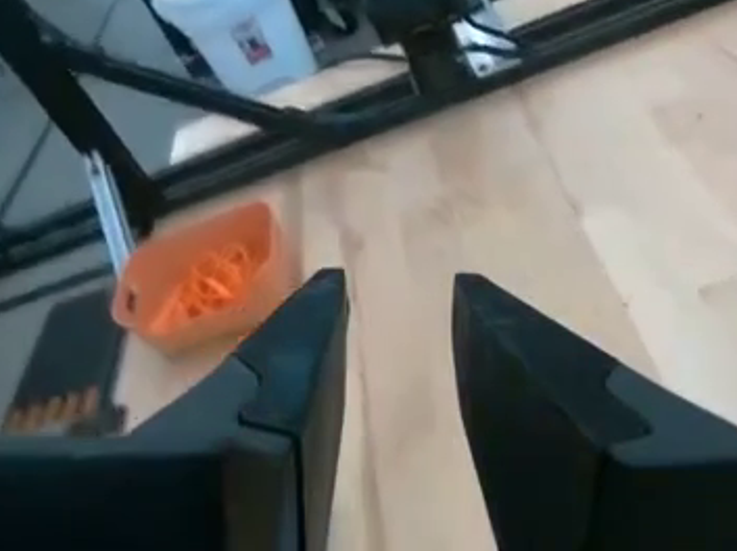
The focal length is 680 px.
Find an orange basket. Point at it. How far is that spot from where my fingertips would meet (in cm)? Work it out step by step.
Where the fingertips would meet: pixel (405, 297), depth: about 10.9 cm
Orange basket: pixel (205, 280), depth: about 60.3 cm
Forward = object depth - fingertip depth = 60.3 - 10.9 = 49.4 cm
Right of the fingertips: about -13.0 cm
Down from the fingertips: about 7.0 cm
Straight-line distance = sqrt(forward^2 + right^2 + down^2) = sqrt(49.4^2 + (-13.0)^2 + 7.0^2) = 51.6 cm
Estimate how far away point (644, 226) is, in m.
0.50
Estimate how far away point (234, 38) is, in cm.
243.3
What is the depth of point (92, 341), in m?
2.01
